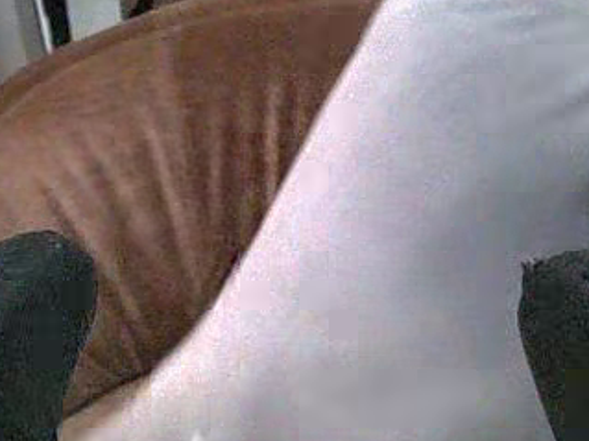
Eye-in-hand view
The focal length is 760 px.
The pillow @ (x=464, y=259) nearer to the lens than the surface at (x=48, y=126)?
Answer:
Yes.
